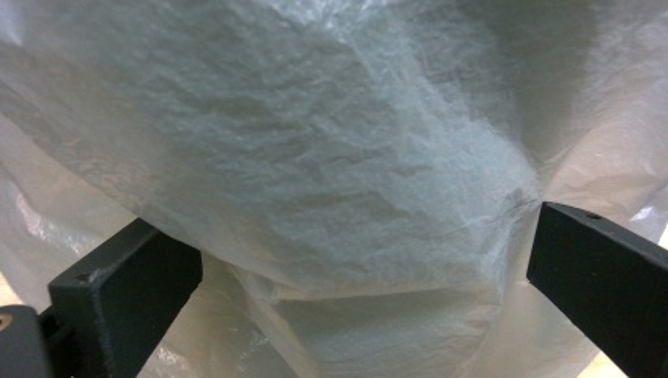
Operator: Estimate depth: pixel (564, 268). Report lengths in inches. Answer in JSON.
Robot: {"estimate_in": 3.3}
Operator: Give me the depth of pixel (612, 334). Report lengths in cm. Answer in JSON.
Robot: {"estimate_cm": 7.3}
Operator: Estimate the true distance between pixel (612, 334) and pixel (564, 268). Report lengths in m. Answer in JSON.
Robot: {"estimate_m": 0.016}
